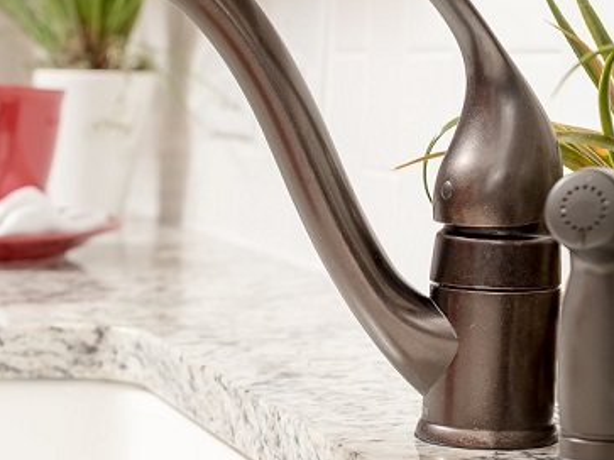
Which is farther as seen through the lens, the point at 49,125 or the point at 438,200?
the point at 49,125

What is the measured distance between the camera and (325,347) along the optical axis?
100cm

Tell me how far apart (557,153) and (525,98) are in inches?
1.1

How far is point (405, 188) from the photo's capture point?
1230 mm

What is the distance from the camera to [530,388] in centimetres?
72

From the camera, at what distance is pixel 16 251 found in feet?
4.42

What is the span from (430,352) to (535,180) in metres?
0.09

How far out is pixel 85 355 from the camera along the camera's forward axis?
1.04 m

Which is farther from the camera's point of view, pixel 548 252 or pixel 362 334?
pixel 362 334

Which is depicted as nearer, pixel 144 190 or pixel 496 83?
pixel 496 83

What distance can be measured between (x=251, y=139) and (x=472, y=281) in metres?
0.85

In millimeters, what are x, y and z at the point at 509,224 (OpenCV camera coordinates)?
(88, -3, 694)

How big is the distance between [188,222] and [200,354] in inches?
32.3

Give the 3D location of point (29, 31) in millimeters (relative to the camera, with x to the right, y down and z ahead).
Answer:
(-318, -228, 1802)

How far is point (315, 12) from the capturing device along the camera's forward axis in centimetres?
142

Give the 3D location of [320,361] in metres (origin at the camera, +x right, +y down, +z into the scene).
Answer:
(0.01, 0.08, 0.95)

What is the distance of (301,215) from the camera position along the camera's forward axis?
0.72 m

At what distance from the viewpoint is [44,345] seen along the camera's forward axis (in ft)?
3.38

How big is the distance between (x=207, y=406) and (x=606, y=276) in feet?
1.16

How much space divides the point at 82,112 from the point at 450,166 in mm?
1030

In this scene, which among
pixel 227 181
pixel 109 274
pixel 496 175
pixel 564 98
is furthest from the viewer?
pixel 227 181

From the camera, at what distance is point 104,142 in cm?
169

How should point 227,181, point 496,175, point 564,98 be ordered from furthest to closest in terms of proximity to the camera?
point 227,181, point 564,98, point 496,175
